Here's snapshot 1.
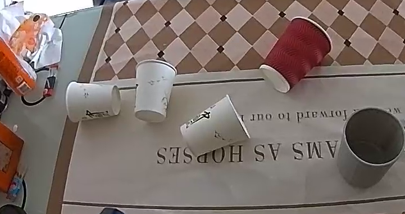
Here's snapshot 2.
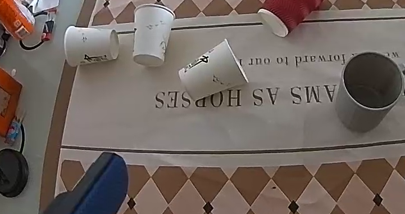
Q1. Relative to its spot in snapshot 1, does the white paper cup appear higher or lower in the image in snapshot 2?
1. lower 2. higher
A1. 2

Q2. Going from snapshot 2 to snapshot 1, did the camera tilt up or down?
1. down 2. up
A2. 2

